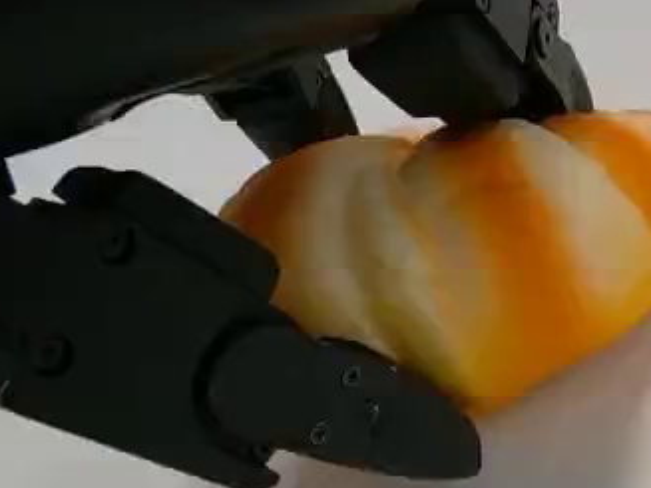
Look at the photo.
<question>From where this photo was taken, how far away is the point at x=186, y=445? Answer in cm. No need to be exact. Digits only.</question>
<answer>9</answer>
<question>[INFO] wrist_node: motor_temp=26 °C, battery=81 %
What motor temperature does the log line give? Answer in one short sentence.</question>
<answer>The motor temperature is 26 °C.</answer>
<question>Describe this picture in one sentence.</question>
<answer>Black robotic fingers are gripping an orange and cream object that looks like a bread roll, against a pale background.</answer>
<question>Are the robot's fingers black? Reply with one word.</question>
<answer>Yes</answer>
